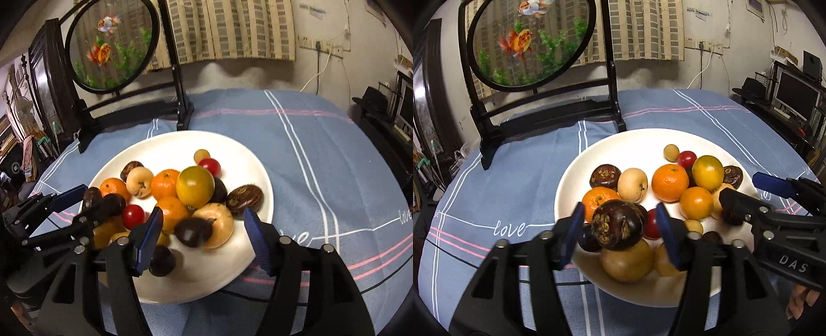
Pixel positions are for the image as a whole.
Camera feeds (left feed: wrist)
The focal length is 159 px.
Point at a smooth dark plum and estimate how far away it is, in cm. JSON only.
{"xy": [194, 231], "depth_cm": 12.1}
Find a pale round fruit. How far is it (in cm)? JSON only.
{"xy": [216, 224], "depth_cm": 13.9}
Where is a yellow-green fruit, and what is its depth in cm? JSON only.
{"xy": [195, 187], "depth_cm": 14.4}
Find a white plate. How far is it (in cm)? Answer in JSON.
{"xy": [180, 140], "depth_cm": 26.5}
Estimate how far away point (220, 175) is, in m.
0.213
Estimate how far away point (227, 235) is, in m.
0.138
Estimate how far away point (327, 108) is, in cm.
30.9
